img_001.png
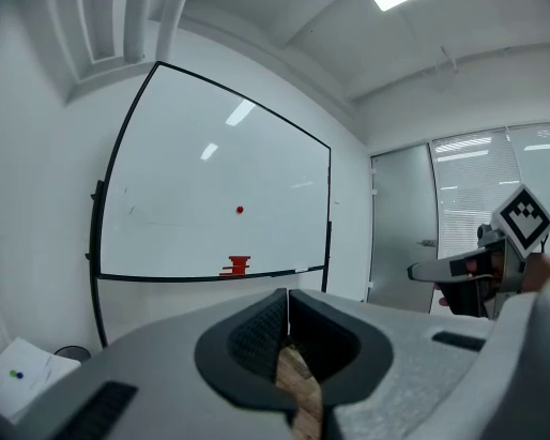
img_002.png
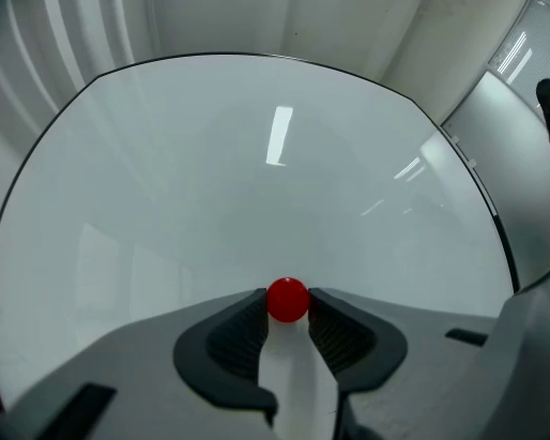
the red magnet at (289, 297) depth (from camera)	103 millimeters.
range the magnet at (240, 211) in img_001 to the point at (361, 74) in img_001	3013 millimeters.
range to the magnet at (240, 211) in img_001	716 millimeters.
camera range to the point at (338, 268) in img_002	130 millimeters.
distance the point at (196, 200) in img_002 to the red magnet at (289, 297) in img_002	112 millimeters.
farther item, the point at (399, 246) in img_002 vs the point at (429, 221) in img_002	The point at (429, 221) in img_002.
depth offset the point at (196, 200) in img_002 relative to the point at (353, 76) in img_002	-237 millimeters.
